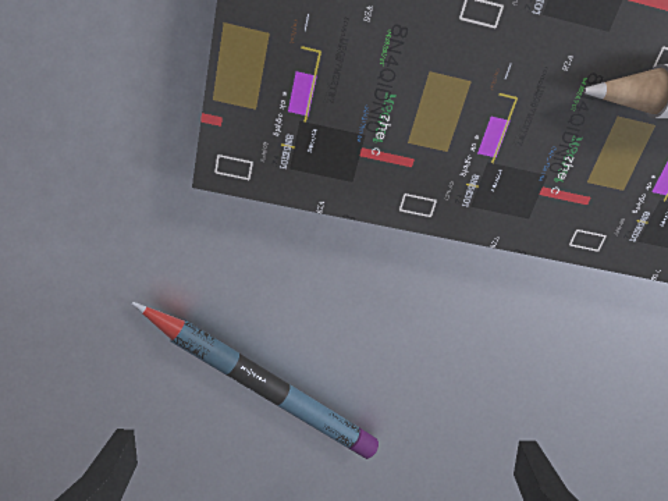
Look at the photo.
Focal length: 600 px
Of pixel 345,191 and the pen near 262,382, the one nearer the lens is pixel 345,191.
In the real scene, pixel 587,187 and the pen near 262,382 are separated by 12 centimetres, point to point.
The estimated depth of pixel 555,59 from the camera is 15 centimetres.
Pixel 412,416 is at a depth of 22 centimetres.
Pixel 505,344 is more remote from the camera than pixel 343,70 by 6 centimetres.
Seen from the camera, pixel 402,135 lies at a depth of 16 centimetres.
